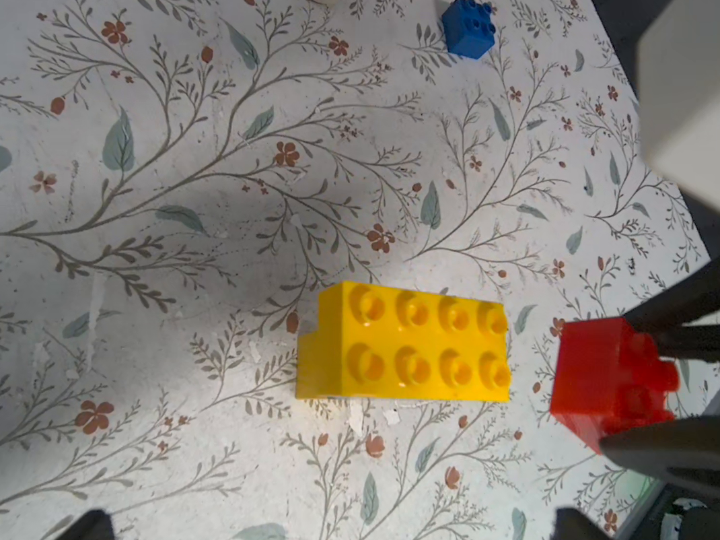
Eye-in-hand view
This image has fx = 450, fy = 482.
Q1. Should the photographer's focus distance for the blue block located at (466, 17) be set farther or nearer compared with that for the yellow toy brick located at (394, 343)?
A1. farther

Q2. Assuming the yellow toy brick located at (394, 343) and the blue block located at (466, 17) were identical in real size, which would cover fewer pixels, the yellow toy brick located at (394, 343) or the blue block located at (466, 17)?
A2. the blue block

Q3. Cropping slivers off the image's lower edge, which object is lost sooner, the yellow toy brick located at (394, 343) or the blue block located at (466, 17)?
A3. the yellow toy brick

